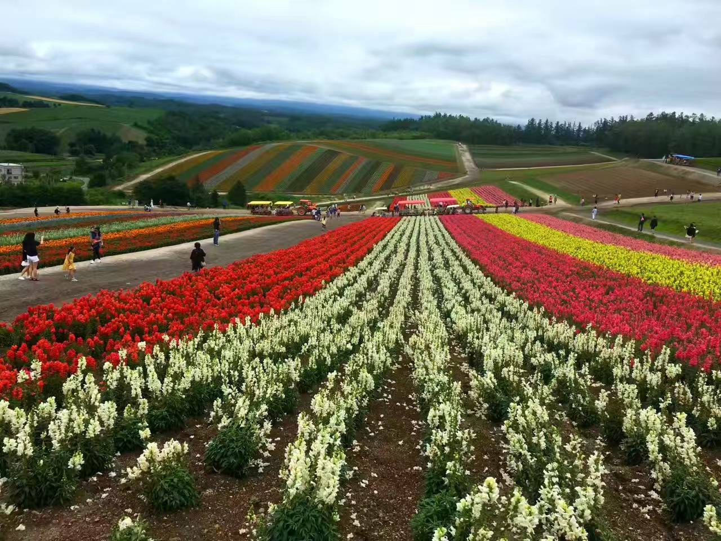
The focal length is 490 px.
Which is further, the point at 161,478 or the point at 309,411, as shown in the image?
the point at 309,411

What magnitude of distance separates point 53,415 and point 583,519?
27.1 ft

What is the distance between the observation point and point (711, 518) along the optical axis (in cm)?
650

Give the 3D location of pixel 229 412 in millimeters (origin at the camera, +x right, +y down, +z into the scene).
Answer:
(-2480, 2682, 9344)

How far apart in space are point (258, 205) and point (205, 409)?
70621 millimetres

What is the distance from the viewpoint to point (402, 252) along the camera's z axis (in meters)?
35.1

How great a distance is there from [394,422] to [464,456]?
2443 mm

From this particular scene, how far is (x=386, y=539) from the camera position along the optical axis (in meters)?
7.21

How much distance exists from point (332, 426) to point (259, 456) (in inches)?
68.6

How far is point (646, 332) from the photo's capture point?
1524cm

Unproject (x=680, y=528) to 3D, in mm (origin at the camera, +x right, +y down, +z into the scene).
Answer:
(4851, 3913, 7477)

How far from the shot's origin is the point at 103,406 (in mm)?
8289

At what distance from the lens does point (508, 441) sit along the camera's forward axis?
10102 mm

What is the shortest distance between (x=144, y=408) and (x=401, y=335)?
27.7 feet

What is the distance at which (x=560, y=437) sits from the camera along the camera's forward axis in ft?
28.8

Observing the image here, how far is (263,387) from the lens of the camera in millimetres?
9922

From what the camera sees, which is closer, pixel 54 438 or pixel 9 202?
pixel 54 438

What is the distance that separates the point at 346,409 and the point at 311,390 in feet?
8.72

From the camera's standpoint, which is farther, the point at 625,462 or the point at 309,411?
the point at 309,411

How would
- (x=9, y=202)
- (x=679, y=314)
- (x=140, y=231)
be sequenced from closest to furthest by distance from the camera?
(x=679, y=314)
(x=140, y=231)
(x=9, y=202)

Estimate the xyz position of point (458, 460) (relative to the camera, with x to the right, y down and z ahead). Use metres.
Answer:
(1.56, 3.01, 7.85)

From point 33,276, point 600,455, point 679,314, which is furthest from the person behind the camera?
point 33,276

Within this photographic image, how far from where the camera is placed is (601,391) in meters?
10.7
